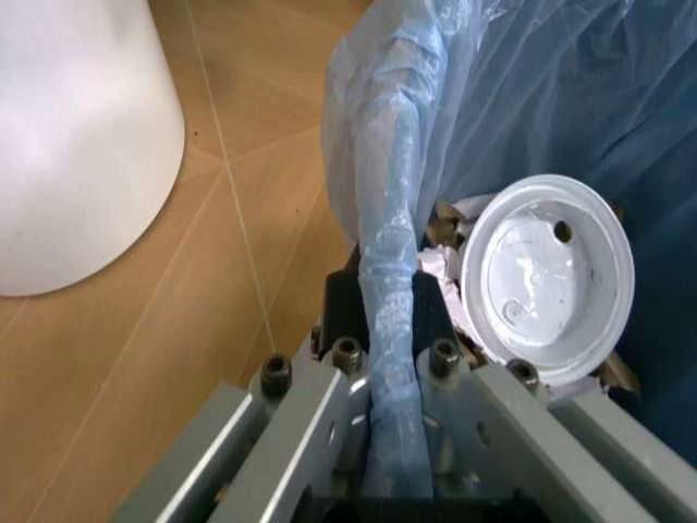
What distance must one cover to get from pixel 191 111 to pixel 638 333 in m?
0.591

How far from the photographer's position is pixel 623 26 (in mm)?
162

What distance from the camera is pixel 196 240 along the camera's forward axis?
48.4cm

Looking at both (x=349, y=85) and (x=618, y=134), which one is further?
(x=618, y=134)

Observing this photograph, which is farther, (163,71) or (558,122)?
(163,71)

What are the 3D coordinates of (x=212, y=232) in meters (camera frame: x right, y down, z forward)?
(-0.184, -0.031, 0.489)

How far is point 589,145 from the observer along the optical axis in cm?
19.6

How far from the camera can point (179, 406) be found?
40.7 cm

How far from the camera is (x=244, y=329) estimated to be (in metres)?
0.444

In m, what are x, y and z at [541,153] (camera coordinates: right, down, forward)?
(0.114, -0.048, 0.204)

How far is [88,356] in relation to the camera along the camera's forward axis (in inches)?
16.62

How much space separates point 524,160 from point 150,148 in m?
0.420

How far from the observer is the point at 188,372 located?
0.422 m

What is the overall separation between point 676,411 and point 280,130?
514 millimetres

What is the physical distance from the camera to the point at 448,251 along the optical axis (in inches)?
8.16
